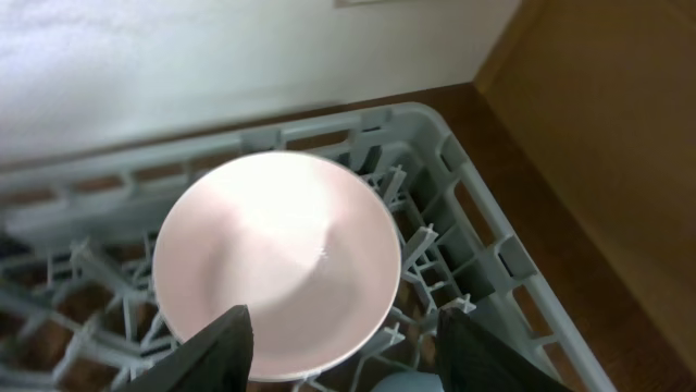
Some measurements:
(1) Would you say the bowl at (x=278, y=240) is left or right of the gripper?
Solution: left
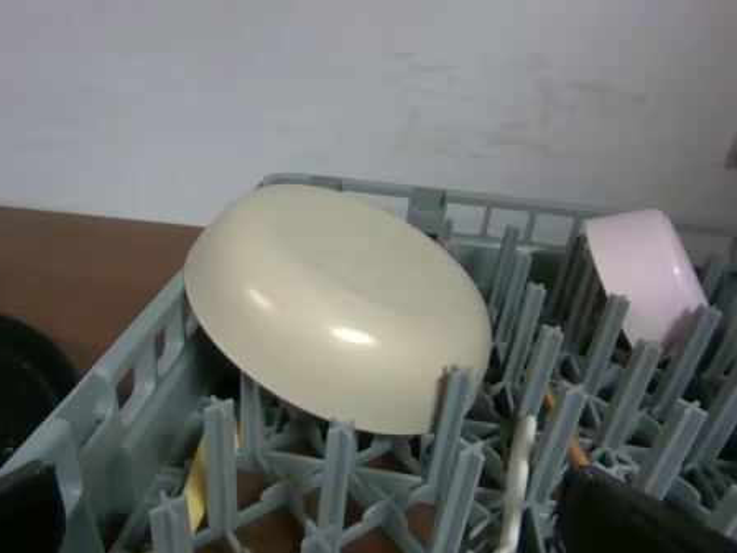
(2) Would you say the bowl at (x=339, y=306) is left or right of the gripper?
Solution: right
